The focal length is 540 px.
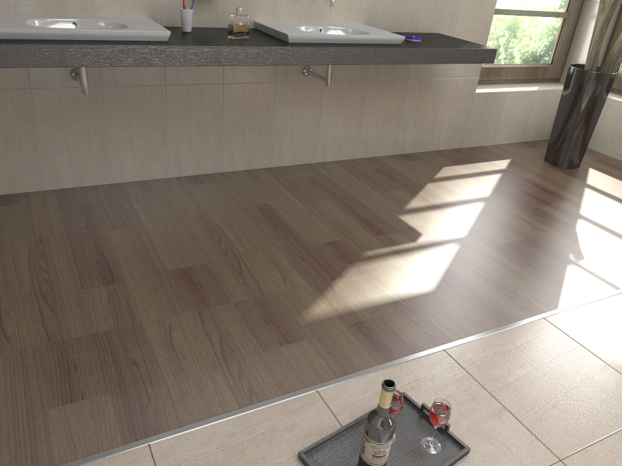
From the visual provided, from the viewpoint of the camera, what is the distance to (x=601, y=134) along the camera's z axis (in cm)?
407

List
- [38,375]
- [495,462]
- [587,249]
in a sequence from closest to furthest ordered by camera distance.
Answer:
1. [495,462]
2. [38,375]
3. [587,249]

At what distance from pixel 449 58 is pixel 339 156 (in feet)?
2.98

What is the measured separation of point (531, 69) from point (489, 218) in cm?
184

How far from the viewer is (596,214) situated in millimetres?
3028

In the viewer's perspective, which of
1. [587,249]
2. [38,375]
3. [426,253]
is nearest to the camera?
[38,375]

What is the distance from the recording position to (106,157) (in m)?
2.72

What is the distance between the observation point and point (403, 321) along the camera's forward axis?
6.48 feet

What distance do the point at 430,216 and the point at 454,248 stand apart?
0.33 metres

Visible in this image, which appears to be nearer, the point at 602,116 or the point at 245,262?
the point at 245,262

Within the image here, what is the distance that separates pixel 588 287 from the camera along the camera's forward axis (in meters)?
2.31

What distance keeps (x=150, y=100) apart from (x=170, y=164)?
0.36 m

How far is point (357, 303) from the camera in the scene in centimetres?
205

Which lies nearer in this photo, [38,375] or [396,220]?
[38,375]

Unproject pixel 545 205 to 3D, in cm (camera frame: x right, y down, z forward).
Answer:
(134, -15, 307)

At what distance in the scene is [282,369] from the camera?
1695 millimetres

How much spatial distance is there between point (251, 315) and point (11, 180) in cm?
147

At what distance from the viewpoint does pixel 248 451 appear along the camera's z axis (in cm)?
141

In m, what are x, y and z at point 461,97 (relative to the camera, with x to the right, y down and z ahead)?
(1.03, -0.92, 3.66)

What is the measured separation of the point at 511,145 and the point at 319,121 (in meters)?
1.67

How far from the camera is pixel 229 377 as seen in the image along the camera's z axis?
1.64m

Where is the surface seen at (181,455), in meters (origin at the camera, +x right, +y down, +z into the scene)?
(-0.33, 0.57, 1.38)

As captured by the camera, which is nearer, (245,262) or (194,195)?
(245,262)
